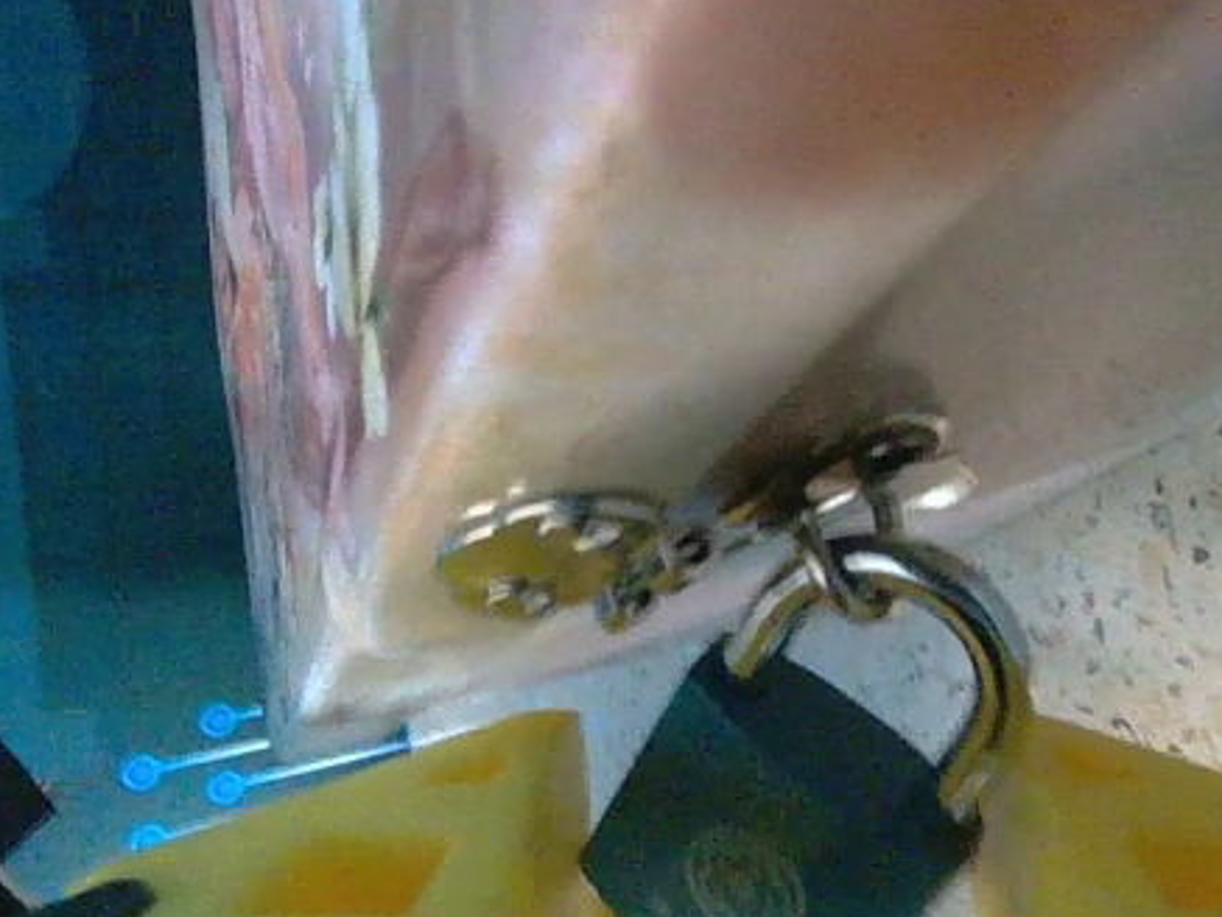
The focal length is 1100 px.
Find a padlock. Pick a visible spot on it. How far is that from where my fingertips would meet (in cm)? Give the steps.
Where the fingertips would meet: at (778, 767), depth ≈ 9.3 cm
Padlock: at (778, 837), depth ≈ 8.5 cm
Ahead = object depth - fingertip depth = 8.5 - 9.3 = -0.8 cm
Right of the fingertips ≈ 0.0 cm
Down from the fingertips ≈ 0.3 cm
Distance = √(ahead² + right² + down²) = √((-0.8)² + 0.0² + 0.3²) = 0.9 cm
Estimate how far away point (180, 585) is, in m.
0.59
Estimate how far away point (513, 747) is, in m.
0.08
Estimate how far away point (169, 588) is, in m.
0.59
